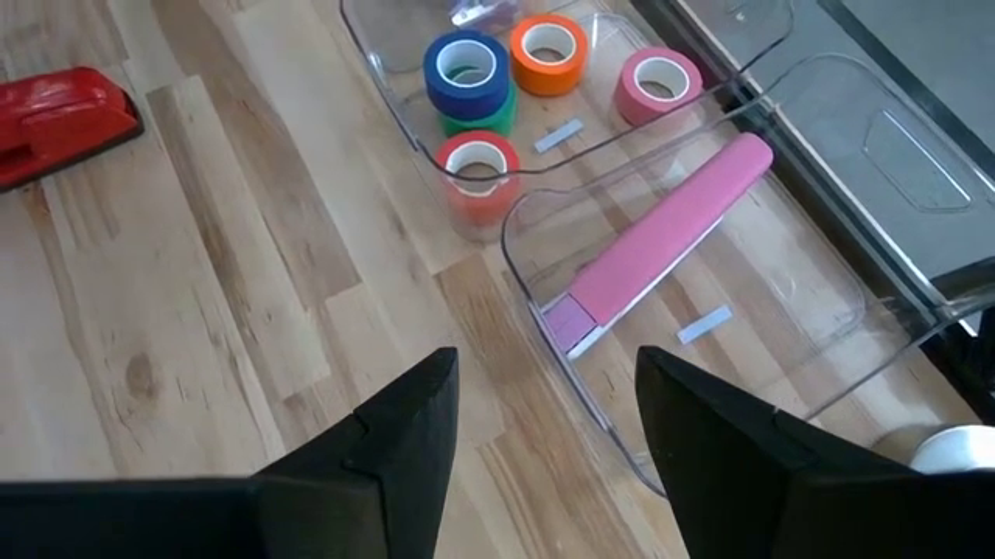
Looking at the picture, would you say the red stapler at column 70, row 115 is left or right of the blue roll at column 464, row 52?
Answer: left
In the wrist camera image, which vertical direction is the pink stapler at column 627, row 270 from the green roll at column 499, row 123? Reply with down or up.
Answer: down
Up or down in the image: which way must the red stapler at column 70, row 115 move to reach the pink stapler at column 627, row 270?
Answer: down
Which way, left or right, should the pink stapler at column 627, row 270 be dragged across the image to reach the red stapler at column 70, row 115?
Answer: left
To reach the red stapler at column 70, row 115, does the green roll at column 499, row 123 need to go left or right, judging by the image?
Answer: left
